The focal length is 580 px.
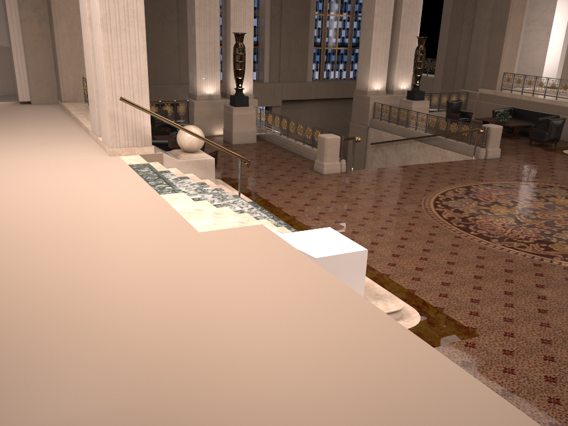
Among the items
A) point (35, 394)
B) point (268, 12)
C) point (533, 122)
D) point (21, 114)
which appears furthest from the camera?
point (268, 12)

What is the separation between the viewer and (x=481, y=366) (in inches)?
226

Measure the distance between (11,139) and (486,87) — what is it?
1636cm

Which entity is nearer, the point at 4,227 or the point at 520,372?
the point at 520,372

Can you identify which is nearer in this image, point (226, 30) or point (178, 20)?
point (226, 30)

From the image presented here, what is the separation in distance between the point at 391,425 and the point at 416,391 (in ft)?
1.35

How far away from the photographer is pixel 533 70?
26041 millimetres

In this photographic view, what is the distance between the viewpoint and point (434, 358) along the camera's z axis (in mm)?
4039

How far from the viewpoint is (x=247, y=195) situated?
1130 centimetres

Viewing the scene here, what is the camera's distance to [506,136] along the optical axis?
59.9 feet

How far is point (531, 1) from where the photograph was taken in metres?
25.9

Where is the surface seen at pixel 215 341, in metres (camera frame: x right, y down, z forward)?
(-0.50, 0.93, 4.16)

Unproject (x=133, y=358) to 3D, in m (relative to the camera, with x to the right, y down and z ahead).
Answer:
(-1.03, 1.00, 3.90)

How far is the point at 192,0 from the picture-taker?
16215mm

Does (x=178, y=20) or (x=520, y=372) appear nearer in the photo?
(x=520, y=372)

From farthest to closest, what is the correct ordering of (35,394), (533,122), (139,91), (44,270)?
(533,122), (139,91), (44,270), (35,394)

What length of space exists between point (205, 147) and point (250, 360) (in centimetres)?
1192

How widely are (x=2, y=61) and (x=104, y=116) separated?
13583 millimetres

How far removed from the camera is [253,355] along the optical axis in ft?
13.1

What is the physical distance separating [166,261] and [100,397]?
7.18 ft

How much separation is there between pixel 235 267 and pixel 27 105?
11.5 m

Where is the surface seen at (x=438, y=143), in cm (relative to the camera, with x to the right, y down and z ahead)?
(431, -192, 1653)

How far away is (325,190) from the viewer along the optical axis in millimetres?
11806
